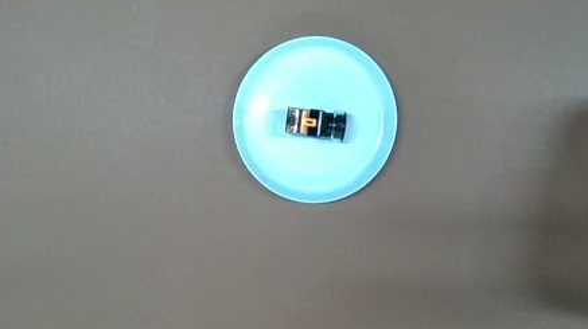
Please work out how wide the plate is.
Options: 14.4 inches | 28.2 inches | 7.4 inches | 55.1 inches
7.4 inches
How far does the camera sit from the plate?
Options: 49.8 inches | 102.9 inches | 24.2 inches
24.2 inches
